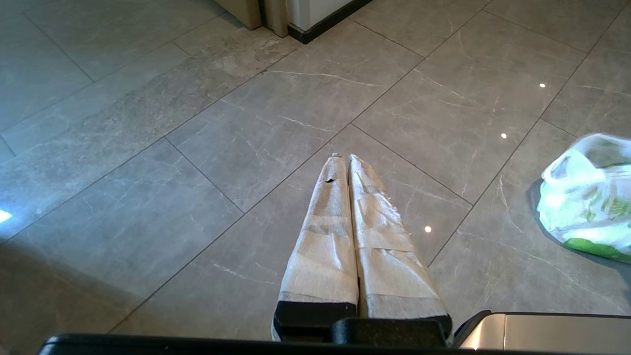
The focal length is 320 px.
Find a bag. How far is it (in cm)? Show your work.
Pixel: (586, 202)
Edge pixels: (583, 136), (583, 252)
Size in pixels = 252 - 136 = 116 px
Real size ~ 26.6 cm
Distance = focal length * real size / size in pixels = 320 * 26.6 / 116 = 73.4 cm
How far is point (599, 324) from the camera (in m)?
0.427
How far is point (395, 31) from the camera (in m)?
1.212
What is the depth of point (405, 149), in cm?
91.5
